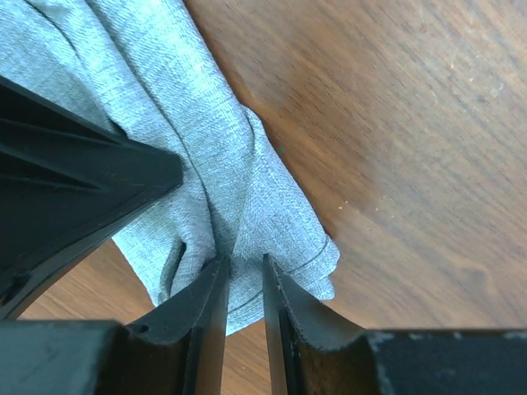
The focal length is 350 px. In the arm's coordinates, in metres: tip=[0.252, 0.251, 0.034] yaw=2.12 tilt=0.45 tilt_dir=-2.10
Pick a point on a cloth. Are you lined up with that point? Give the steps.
Cloth: pixel (129, 64)
Spot straight below the gripper: (248, 253)
Offset right in the image ~ -0.047 m
Offset up in the image ~ 0.076 m
Image right, in the arm's axes = (cos(yaw), sin(yaw)) = (cos(2.12), sin(2.12)) = (-0.522, 0.853)
Image up, in the arm's axes = (-sin(yaw), cos(yaw)) = (-0.853, -0.522)
Move = offset right * image right + offset up * image up = -0.047 * (-0.522, 0.853) + 0.076 * (-0.853, -0.522) = (-0.040, -0.080) m
Target = tip + move = (0.252, 0.251) + (-0.040, -0.080) = (0.212, 0.171) m
Length of the move = sqrt((-0.040)**2 + (-0.080)**2) = 0.089 m
Lined up (within 0.02 m)? 0.089 >= 0.02, so no
